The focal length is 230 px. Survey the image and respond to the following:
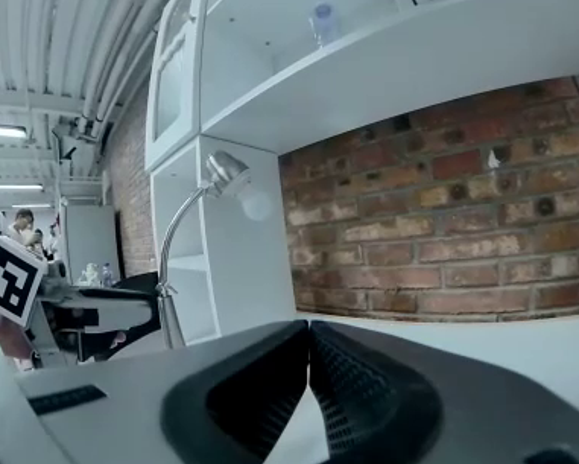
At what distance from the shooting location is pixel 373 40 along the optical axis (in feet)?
0.643

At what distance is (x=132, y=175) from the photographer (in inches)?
67.99

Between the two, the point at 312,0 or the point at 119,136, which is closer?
the point at 312,0

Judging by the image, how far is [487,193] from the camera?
0.351 metres

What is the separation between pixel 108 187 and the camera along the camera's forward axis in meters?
2.495

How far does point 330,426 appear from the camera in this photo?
0.294 feet

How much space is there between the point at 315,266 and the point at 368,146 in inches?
13.66

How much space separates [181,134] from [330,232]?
1.361ft

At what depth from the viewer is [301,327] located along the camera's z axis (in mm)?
102

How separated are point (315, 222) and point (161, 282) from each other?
1.365 ft

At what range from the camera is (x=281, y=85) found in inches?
11.22

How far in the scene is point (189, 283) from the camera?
2.088 feet

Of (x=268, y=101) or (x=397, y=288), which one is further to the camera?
(x=397, y=288)

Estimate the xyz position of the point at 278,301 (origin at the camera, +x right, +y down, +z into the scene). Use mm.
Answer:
(-27, 166, 540)

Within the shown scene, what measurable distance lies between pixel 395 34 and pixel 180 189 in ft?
2.089

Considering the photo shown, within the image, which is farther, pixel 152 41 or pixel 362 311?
pixel 152 41

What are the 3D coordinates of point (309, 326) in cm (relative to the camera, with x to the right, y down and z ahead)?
(0.9, 4.5, 10.5)
